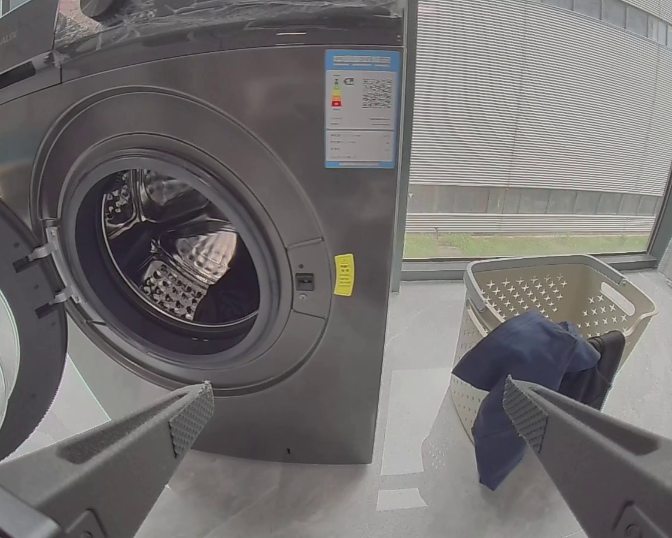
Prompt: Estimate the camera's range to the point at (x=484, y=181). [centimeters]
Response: Maybe 106.5 centimeters.

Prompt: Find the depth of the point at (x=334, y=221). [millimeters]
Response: 317 millimeters from the camera.

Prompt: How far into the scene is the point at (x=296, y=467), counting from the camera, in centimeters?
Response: That's 59.8 centimeters.

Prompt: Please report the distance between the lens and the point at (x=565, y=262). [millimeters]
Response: The depth is 631 millimeters.

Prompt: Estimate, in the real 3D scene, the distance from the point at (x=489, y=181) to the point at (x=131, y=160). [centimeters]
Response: Around 113.5 centimeters.

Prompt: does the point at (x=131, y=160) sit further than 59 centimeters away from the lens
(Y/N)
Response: N

